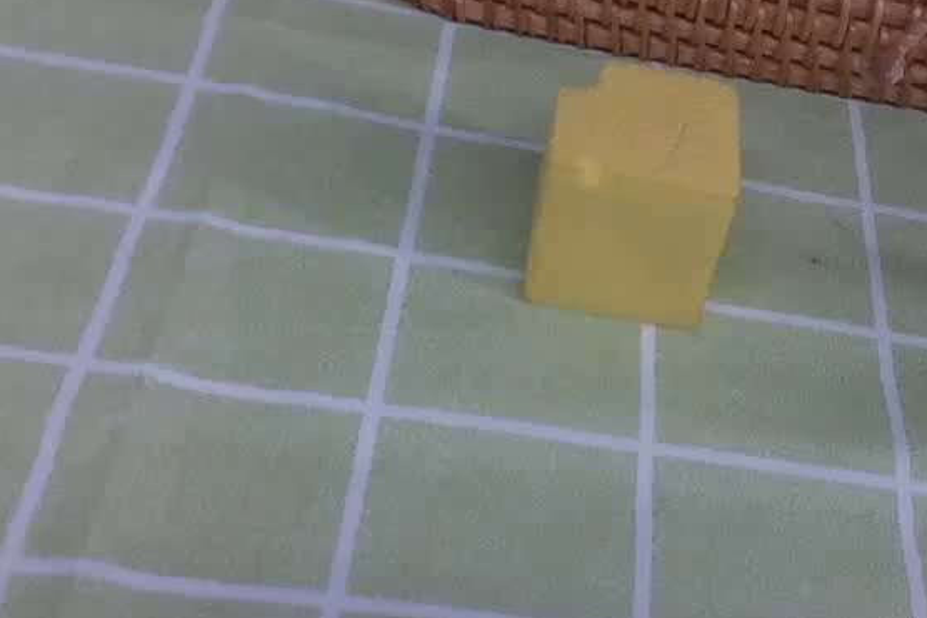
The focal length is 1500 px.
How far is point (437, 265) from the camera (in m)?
0.289
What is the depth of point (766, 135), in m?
0.342
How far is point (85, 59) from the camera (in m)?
0.304
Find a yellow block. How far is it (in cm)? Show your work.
Pixel: (639, 174)
Edge pixels: (616, 317), (660, 68)
Size in the image = sqrt((660 - 616)^2 + (317 - 68)^2) = 253 px
True size ≈ 4.7 cm
Distance = focal length * true size / size in the image = 1500 * 4.7 / 253 = 27.9 cm
